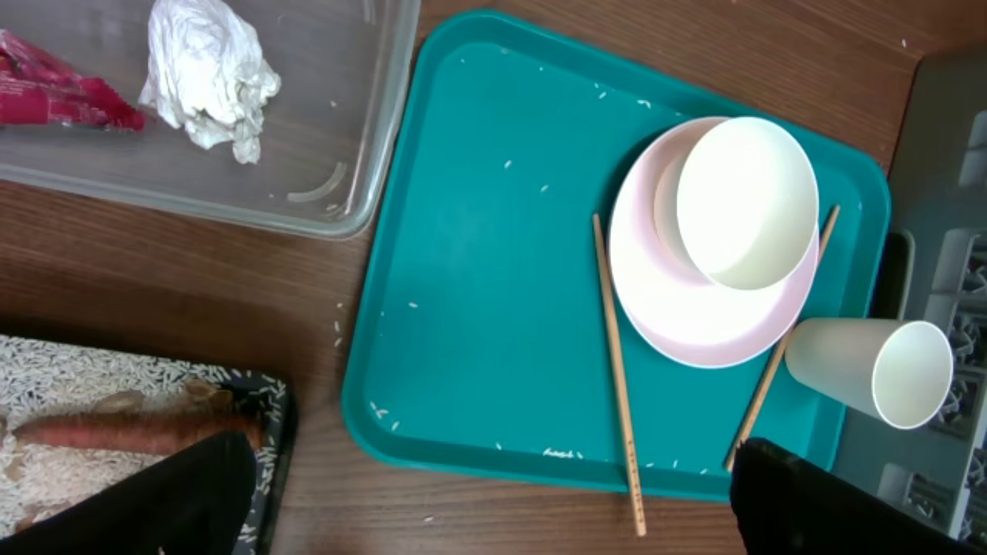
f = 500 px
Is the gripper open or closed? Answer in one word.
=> Open
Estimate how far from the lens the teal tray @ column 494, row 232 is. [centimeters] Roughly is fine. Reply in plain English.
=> In camera coordinates, the teal tray @ column 494, row 232 has a depth of 35 cm.
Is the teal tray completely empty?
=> No, it has things on it, including a pale pink plate.
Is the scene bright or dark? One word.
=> Bright
